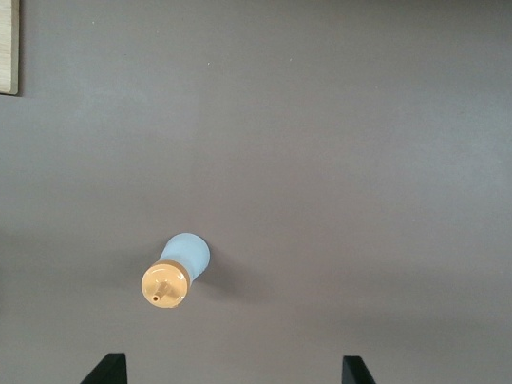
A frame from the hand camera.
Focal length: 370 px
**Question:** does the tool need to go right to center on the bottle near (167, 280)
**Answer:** No

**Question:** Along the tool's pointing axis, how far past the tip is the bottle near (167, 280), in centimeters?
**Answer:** About 25.2 cm

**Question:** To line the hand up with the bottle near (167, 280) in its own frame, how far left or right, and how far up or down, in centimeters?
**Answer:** 9.3 cm to the left and 2.7 cm down

